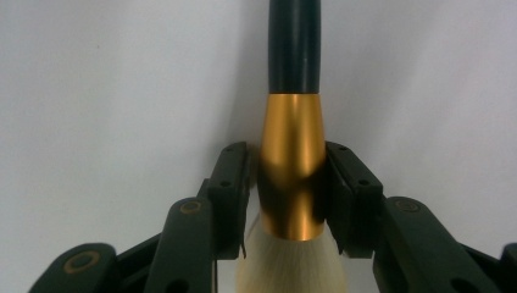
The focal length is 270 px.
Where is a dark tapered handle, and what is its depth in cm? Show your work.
Location: (295, 18)
Edges: (268, 47), (320, 47)
Size in the image = 320 - 268 = 52 px
Physical size: about 1.4 cm
Distance from the camera = focal length * physical size / size in the image = 270 * 1.4 / 52 = 7.3 cm
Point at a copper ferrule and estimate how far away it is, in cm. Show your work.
Location: (292, 159)
Edges: (290, 238), (292, 94)
Size in the image = sqrt((292 - 290)^2 + (238 - 94)^2) = 144 px
Physical size: about 4.1 cm
Distance from the camera = focal length * physical size / size in the image = 270 * 4.1 / 144 = 7.7 cm
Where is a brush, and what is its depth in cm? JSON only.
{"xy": [292, 263], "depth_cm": 7.5}
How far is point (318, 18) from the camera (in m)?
0.075
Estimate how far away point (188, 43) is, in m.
0.094
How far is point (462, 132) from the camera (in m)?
0.112
